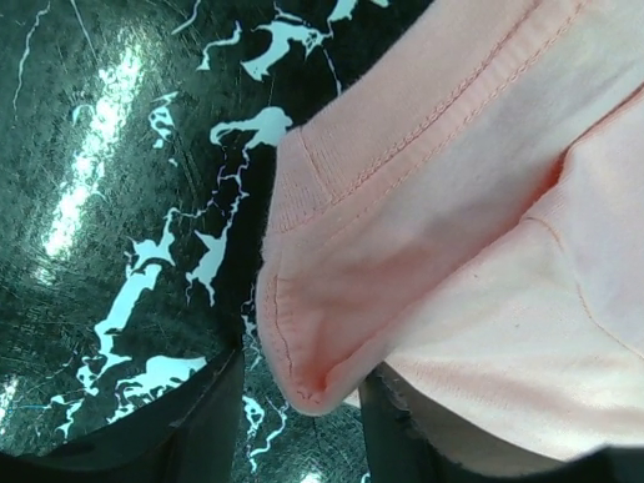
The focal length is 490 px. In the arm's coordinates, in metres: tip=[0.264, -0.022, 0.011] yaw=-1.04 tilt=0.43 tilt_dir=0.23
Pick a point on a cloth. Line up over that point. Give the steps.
Cloth: at (483, 230)
Spot straight below the gripper: (297, 367)
Offset right in the image ~ 0.053 m
Offset up in the image ~ 0.042 m
Image right, in the arm's axes = (cos(yaw), sin(yaw)) = (cos(-1.04), sin(-1.04)) = (0.506, -0.862)
Image up, in the arm's axes = (-sin(yaw), cos(yaw)) = (0.862, 0.506)
Move = offset right * image right + offset up * image up = 0.053 * (0.506, -0.862) + 0.042 * (0.862, 0.506) = (0.063, -0.024) m
Target = tip + move = (0.264, -0.022) + (0.063, -0.024) = (0.327, -0.046) m
Distance to move = sqrt(0.063**2 + (-0.024)**2) = 0.067 m
Already lined up (within 0.02 m)? 0.067 >= 0.02, so no
